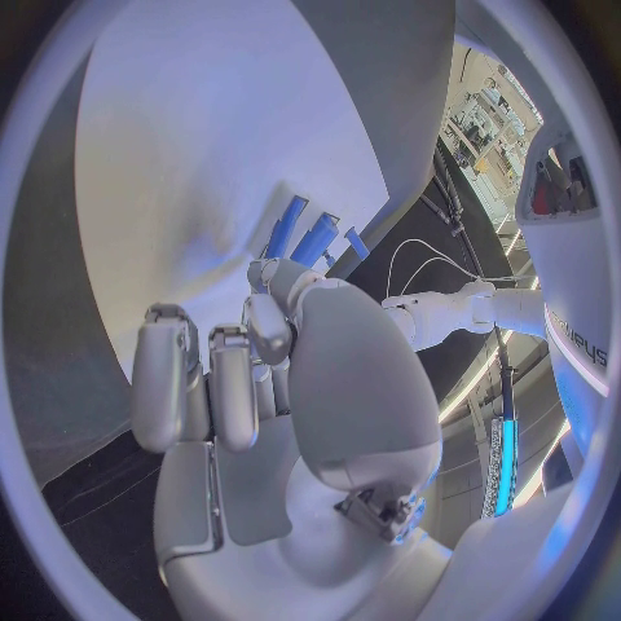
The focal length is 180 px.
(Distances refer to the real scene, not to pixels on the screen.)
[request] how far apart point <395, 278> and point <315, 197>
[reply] Roughly 64.1cm.
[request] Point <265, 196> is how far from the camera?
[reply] Maybe 10.7cm.
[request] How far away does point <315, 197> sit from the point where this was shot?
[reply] Point <315, 197> sits about 14.5cm away.
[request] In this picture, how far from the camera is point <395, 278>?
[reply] Its depth is about 66.8cm.
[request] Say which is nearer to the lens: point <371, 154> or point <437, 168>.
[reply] Point <371, 154> is closer.
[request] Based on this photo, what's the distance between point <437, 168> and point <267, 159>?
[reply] Somewhere around 72.9cm.
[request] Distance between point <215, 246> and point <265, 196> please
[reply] Best guess: 4.4cm.
